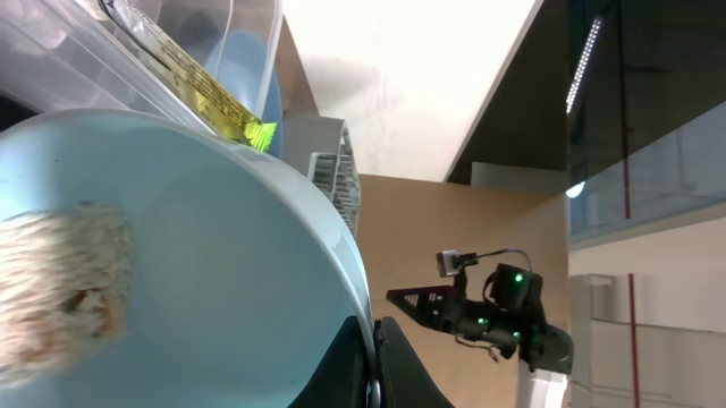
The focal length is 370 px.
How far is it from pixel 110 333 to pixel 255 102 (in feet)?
0.52

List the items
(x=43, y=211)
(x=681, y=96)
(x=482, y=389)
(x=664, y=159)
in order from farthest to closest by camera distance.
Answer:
(x=664, y=159) > (x=681, y=96) > (x=482, y=389) > (x=43, y=211)

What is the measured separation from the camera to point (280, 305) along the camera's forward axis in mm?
132

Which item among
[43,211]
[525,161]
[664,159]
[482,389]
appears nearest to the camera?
[43,211]

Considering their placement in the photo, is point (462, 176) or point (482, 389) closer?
point (482, 389)

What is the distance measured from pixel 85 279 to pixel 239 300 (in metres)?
0.05

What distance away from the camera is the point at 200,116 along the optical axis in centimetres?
18.4

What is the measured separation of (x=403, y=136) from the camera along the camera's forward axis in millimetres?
949

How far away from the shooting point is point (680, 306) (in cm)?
227.2

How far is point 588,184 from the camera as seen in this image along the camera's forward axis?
9.120 feet

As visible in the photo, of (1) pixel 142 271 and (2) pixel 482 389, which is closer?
(1) pixel 142 271

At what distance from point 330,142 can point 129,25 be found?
0.43 metres

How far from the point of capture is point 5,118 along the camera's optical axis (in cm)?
16.5

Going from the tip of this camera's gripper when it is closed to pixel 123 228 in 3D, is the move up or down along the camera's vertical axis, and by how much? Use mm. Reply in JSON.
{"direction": "up", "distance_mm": 25}

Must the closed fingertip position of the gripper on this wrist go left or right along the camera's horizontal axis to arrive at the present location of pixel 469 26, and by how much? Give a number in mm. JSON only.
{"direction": "right", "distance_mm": 156}

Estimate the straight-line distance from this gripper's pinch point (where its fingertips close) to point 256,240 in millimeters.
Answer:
51

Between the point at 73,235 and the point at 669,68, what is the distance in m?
2.57

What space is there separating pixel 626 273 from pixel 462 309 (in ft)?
8.77

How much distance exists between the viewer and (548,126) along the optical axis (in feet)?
4.74

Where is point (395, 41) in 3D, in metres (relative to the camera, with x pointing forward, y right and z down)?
(0.602, 0.049, -0.268)

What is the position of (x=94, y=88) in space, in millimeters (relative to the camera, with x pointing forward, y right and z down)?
(149, -110, -47)

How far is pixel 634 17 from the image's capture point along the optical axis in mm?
1768

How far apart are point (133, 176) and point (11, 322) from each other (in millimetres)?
58

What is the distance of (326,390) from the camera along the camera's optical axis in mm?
61

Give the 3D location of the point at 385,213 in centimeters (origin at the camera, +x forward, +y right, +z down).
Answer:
(122.8, 6.5, 2.9)

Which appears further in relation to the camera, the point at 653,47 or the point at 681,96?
the point at 681,96

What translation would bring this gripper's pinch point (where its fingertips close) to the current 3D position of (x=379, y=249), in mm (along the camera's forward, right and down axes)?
(1105, 46, 113)
